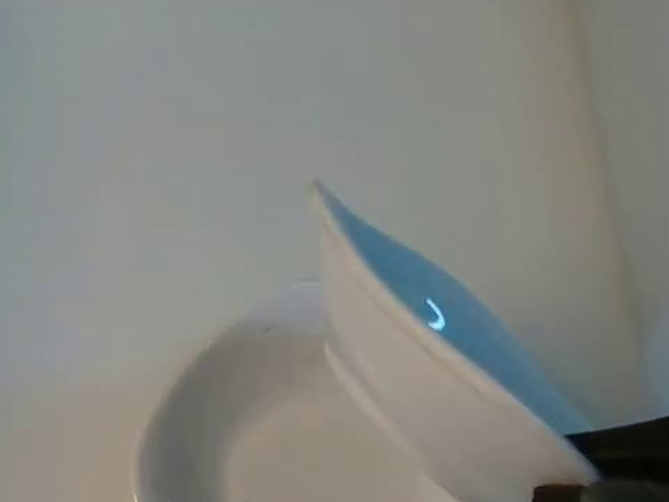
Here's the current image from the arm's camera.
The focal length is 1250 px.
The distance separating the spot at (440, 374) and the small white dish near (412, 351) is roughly 9 mm.
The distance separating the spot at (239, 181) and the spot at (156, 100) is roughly 49 mm.
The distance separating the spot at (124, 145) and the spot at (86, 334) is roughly 83 mm.
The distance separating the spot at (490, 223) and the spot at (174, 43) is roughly 148 mm.
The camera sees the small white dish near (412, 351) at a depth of 313 mm.
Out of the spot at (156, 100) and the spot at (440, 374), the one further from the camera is the spot at (156, 100).
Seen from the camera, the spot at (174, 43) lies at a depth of 516 mm.
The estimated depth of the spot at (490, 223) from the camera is 506 mm.
